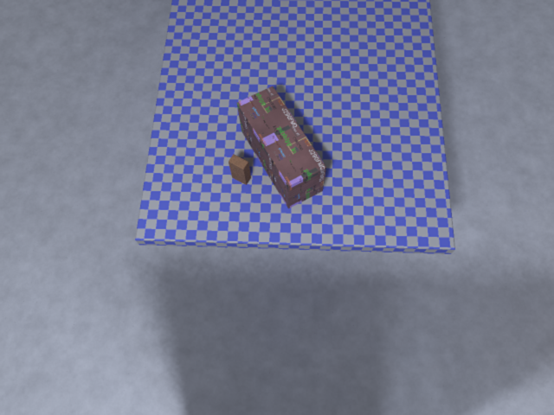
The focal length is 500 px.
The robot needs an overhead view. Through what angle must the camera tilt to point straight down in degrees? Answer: 23 deg.
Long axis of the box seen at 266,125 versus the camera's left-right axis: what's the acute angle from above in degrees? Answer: 61 deg.
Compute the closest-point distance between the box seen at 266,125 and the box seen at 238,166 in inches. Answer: 1.1 inches.
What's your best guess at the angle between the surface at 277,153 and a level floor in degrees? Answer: 0 deg.
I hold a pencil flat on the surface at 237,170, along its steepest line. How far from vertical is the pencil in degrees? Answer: 1 deg.
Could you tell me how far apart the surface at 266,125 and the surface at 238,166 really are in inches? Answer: 3.1 inches.
